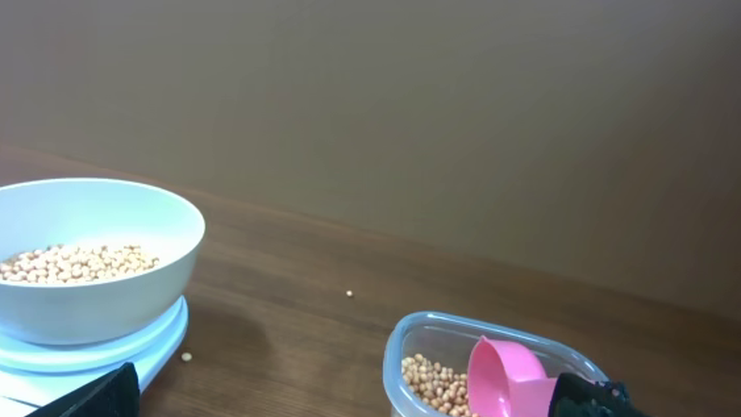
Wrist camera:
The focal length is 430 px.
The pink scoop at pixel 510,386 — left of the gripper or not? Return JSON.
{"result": false}
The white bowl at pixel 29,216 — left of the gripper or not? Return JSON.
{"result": true}
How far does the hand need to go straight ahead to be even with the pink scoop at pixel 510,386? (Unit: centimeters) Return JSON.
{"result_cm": 12.9}
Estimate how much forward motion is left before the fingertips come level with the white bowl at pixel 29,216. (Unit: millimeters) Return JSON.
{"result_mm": 243}
